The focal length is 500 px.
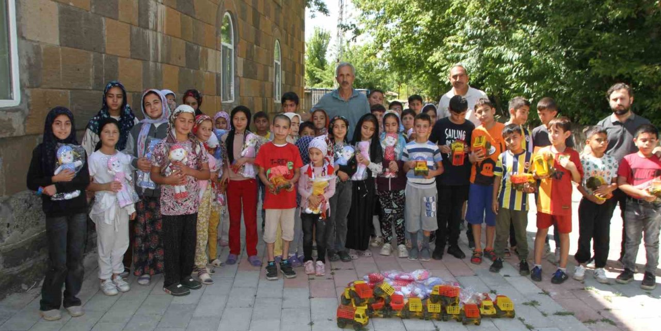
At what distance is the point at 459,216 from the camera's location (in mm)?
5414

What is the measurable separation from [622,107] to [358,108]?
2757 mm

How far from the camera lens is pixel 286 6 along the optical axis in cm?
1355

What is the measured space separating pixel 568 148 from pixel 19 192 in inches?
195

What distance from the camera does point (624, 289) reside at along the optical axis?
15.0ft

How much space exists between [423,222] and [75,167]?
3.32m

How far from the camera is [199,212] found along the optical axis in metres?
4.61

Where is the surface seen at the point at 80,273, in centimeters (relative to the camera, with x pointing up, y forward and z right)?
(-84, 389, -196)

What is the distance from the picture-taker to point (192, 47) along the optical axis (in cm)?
731

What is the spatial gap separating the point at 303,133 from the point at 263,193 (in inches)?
34.3

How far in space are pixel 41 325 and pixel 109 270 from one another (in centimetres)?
74

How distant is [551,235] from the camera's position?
618 centimetres

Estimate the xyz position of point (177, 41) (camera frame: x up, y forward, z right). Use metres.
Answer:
(1.69, 6.79, -2.09)

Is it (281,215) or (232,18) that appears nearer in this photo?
(281,215)

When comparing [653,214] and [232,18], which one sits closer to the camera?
[653,214]

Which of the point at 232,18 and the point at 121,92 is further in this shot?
the point at 232,18

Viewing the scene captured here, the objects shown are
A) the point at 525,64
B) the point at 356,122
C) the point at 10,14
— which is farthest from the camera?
the point at 525,64

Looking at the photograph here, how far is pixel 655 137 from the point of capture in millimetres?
4551

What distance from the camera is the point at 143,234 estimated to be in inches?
180

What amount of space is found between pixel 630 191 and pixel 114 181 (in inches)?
181

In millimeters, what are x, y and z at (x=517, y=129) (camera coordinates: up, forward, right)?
(351, 4801, 1801)

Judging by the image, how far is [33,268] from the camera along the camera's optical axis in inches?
171

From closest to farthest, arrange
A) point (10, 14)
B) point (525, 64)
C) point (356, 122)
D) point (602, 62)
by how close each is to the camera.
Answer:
1. point (10, 14)
2. point (356, 122)
3. point (602, 62)
4. point (525, 64)
